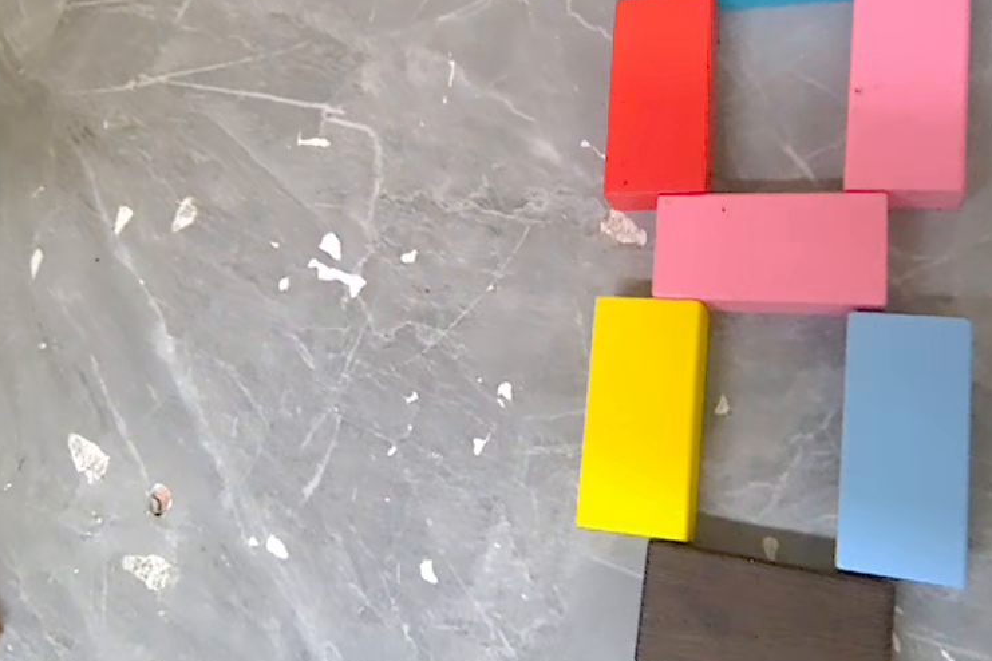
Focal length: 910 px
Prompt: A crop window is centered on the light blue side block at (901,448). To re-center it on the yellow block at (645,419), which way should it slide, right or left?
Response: left

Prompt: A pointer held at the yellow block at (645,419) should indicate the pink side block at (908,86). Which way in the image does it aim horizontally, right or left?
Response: right

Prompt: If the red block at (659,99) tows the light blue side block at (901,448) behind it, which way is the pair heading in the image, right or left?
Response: left

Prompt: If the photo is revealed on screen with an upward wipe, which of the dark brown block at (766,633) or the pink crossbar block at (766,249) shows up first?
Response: the dark brown block

